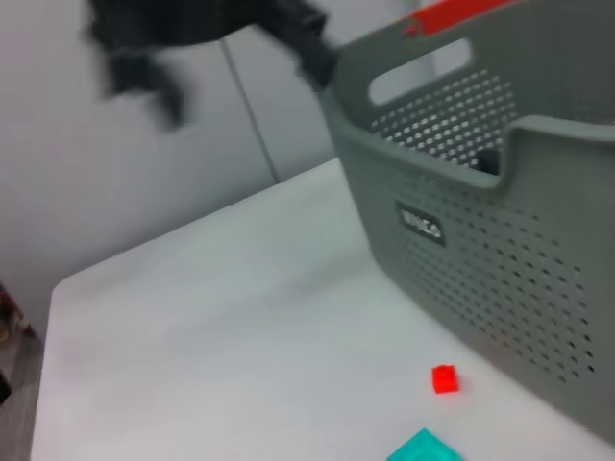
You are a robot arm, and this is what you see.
The surface at (497, 29) sits 21.1 in from the camera.
The distance between the lens and the surface at (345, 428) is 15.3 in.
The surface at (119, 240) has a depth from the camera of 31.2 in.
The camera is separated from the surface at (318, 133) by 32.6 in.
The camera sees the surface at (546, 27) at a depth of 20.8 in.
The surface at (422, 54) appears at a camera distance of 20.6 in.
The surface at (318, 133) and the surface at (345, 428) sit about 20.3 in from each other.
Looking through the camera, the surface at (481, 443) is about 13.7 in away.
